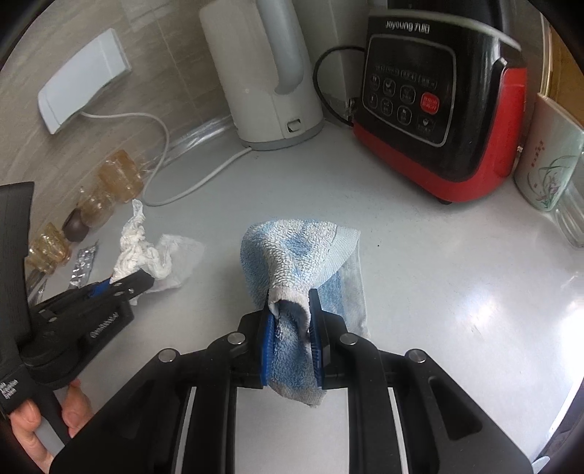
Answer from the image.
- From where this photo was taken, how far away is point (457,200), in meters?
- 0.176 m
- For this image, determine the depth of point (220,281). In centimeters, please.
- 20.4 cm
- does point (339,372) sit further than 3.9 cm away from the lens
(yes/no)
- yes
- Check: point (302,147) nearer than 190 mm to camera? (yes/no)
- no
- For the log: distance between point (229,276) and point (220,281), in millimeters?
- 10 mm
